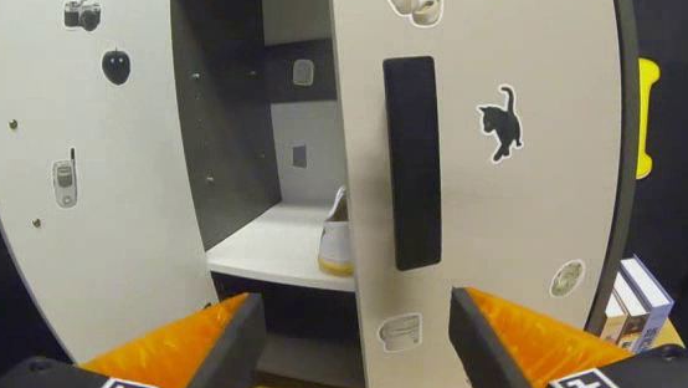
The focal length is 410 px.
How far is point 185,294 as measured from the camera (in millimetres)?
479

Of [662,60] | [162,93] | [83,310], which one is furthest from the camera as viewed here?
[662,60]

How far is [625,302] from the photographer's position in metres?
0.471

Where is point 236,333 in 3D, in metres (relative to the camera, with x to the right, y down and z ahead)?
(-0.036, 0.055, 0.125)

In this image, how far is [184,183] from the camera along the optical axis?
1.571 feet

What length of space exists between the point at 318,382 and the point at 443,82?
0.477 m

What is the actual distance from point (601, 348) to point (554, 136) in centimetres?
26.3

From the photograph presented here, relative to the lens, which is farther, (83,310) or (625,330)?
(625,330)

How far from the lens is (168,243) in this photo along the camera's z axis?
450 millimetres

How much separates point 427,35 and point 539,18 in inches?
4.17

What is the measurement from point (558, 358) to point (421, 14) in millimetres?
266

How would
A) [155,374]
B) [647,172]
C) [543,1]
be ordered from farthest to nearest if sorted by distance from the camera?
[647,172], [543,1], [155,374]

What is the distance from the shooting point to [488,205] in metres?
0.322

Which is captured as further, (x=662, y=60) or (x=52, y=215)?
(x=662, y=60)

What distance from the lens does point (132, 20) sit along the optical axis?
35.6 centimetres

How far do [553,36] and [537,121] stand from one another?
0.084 meters

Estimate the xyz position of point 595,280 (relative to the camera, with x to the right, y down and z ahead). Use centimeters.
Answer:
(26.1, 11.7, 35.6)

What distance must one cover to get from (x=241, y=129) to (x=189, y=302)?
0.314m

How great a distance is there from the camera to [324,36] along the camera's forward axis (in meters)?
0.643

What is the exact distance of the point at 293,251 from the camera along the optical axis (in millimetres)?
548

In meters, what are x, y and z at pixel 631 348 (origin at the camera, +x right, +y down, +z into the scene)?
(0.430, 0.300, 0.456)

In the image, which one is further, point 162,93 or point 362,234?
point 162,93

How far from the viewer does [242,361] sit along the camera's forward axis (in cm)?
12.4
